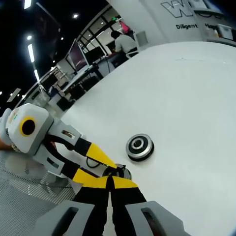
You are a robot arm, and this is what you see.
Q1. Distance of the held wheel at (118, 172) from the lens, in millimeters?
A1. 129 millimeters

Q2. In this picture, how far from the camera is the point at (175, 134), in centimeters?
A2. 14.9 centimeters

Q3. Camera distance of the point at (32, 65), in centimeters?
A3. 281.1 centimeters

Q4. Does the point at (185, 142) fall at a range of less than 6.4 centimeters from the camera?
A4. no

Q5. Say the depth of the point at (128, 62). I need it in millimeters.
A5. 699 millimeters

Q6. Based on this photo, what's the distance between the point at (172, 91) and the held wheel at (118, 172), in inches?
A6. 8.6 inches

